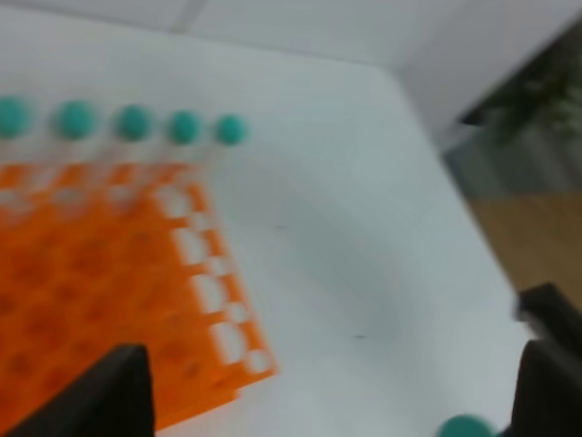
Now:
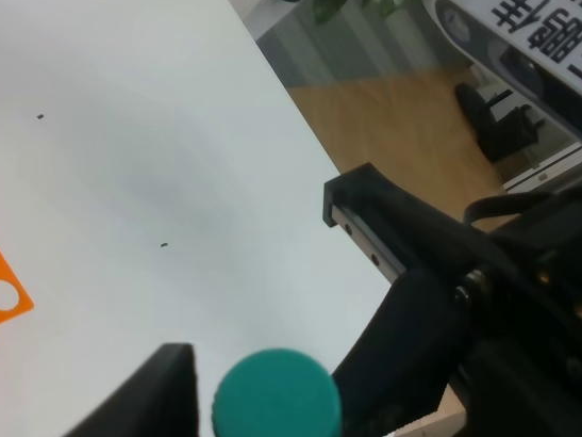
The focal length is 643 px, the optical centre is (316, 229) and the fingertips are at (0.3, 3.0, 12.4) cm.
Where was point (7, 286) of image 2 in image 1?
[264, 354]
